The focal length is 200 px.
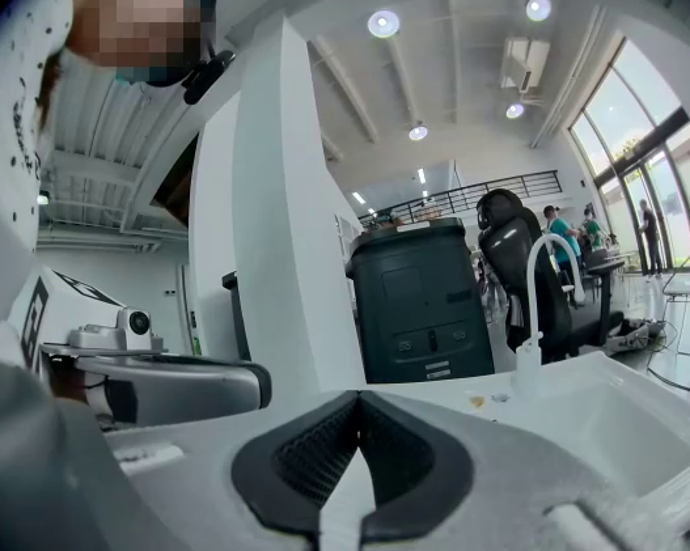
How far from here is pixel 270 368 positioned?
1.447ft

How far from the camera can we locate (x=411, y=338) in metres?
0.721

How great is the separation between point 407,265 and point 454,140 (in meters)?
6.496

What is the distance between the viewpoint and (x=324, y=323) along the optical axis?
45.3cm

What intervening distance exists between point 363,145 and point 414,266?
602.7cm

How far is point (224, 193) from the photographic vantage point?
1.257 metres

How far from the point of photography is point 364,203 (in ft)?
21.131

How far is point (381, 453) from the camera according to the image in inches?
2.91

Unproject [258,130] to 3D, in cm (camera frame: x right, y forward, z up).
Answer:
(-25.7, 49.5, 42.7)

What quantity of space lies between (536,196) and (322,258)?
6.460 metres

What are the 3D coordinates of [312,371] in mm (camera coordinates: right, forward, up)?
(-72, 388, -201)

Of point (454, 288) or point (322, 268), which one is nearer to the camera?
point (322, 268)

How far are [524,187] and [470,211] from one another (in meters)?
1.874

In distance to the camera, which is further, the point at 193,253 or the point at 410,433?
the point at 193,253

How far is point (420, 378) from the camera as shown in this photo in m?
0.690

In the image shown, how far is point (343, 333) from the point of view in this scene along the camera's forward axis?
0.522 meters

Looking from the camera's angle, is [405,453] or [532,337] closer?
[405,453]

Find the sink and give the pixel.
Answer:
(621,428)
